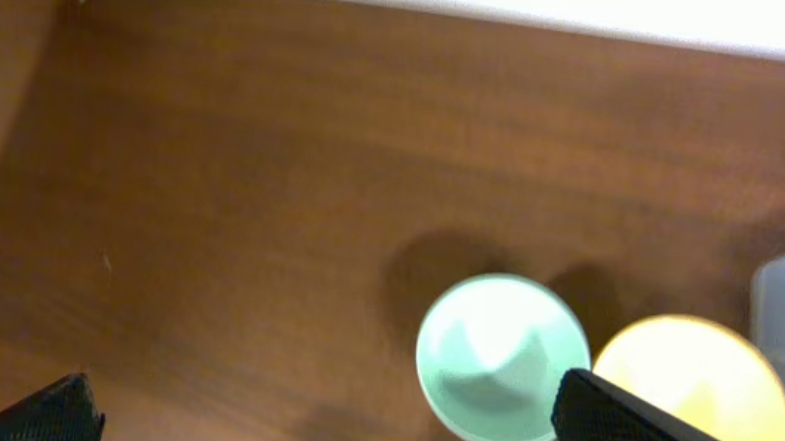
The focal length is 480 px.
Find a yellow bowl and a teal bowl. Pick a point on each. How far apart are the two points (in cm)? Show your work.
Yellow bowl: at (677, 358), depth: about 35.9 cm
Teal bowl: at (502, 342), depth: about 39.4 cm
Gap in the image plane: about 12.1 cm
Depth gap = 39.4 - 35.9 = 3.5 cm
Distance = sqrt(gap in the image plane^2 + depth gap^2) = sqrt(12.1^2 + 3.5^2) = 12.6 cm
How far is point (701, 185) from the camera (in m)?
0.396
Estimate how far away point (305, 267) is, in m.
0.438
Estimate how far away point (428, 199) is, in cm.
43.2
